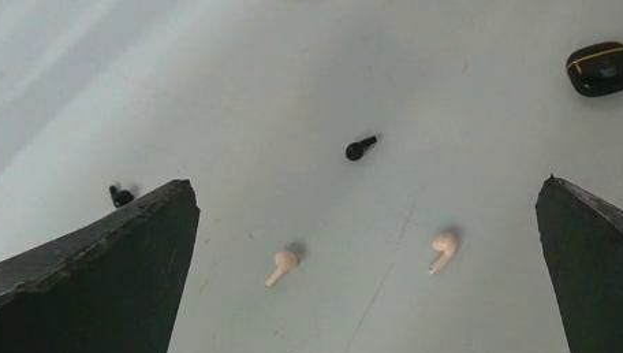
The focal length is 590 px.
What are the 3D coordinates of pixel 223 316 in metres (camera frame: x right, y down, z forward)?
(-0.067, 0.107, 0.476)

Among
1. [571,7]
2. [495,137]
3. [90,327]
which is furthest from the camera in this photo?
[571,7]

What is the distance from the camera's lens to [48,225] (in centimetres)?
56.8

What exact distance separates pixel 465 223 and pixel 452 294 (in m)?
0.056

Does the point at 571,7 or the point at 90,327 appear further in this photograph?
the point at 571,7

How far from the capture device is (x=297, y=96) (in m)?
0.548

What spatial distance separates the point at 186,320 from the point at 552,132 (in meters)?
0.328

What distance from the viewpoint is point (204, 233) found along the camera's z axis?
0.514 metres

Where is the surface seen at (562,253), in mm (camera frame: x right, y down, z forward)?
(56, 17, 129)

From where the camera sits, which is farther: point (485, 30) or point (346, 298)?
point (485, 30)

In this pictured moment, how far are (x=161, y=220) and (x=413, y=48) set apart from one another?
1.454 feet

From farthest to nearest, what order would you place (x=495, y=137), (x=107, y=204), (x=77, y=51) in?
(x=77, y=51), (x=107, y=204), (x=495, y=137)

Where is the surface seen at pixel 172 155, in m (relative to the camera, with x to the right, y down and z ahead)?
(-0.127, -0.021, 0.560)

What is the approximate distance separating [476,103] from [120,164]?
33.3 cm

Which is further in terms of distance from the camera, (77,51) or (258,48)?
(77,51)

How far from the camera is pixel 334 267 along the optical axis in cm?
46.6

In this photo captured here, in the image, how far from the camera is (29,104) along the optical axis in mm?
643

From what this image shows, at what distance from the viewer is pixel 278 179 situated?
1.691ft

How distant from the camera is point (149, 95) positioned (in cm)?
60.2

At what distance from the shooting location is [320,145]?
1.699ft

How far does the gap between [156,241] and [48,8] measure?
2.225ft

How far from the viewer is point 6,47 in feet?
2.287

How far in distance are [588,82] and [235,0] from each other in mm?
370
